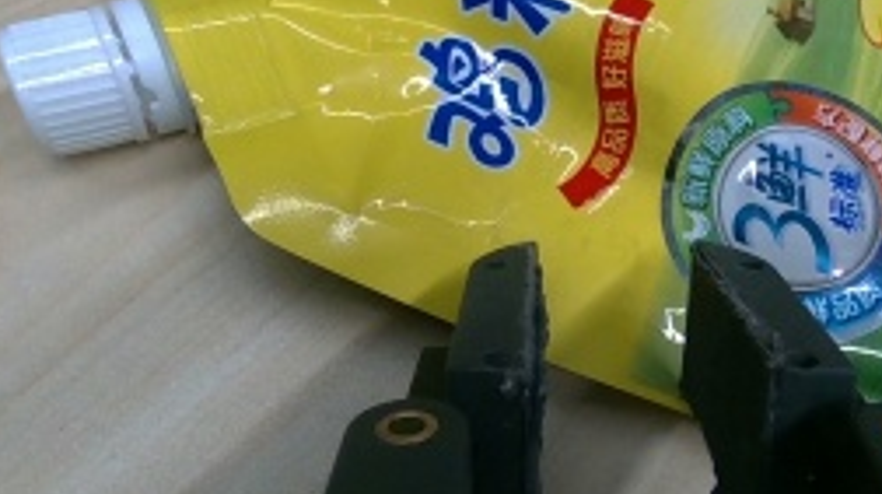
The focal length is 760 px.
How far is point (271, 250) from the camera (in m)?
0.12
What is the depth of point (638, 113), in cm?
12.1
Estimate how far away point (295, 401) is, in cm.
11.4
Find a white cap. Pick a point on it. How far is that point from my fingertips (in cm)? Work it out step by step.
Where the fingertips would meet: at (614, 310), depth ≈ 11.4 cm
White cap: at (92, 75), depth ≈ 10.8 cm
Forward = object depth - fingertip depth = 10.8 - 11.4 = -0.6 cm
Right of the fingertips ≈ -7.5 cm
Down from the fingertips ≈ -3.4 cm
Straight-line distance = √(forward² + right² + down²) = √((-0.6)² + (-7.5)² + (-3.4)²) = 8.3 cm
